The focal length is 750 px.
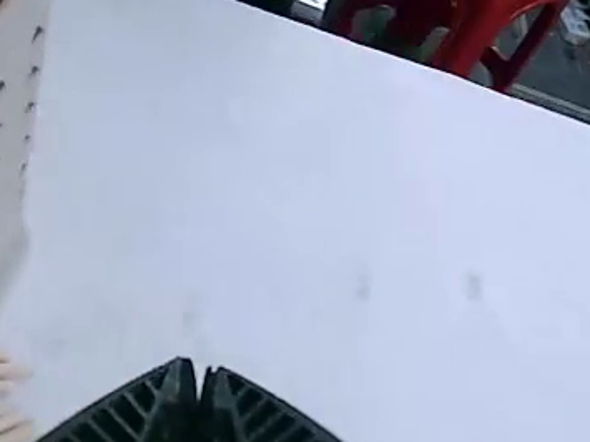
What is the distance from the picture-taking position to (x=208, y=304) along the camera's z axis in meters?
0.337

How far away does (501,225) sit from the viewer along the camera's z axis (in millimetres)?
437

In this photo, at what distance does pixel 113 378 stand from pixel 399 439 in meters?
0.128

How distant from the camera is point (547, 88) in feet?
6.762

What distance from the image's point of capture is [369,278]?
379 mm

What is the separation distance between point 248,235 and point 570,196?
0.714ft

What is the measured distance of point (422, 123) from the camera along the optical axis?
46.8cm

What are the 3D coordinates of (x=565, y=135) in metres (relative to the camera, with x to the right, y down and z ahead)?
(0.175, -0.055, 0.507)

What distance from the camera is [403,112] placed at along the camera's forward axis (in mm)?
469

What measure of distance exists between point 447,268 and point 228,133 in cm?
13.7

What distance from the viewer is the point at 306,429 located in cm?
11.1

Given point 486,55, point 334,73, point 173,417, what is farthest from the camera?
point 486,55

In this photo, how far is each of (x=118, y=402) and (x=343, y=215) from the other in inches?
11.33

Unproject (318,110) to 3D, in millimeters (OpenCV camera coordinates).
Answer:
(13, -64, 444)

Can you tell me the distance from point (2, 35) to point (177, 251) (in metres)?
0.166

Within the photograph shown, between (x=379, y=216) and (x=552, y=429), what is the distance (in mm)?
135

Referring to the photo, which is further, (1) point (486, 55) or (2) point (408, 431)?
(1) point (486, 55)

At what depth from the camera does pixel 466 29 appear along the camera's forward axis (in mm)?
1365

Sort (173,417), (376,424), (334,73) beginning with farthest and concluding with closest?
(334,73), (376,424), (173,417)

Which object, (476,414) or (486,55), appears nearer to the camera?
(476,414)

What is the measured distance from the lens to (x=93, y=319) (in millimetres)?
312

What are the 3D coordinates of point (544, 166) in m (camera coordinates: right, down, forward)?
(0.154, -0.033, 0.481)

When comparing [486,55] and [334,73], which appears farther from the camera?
[486,55]
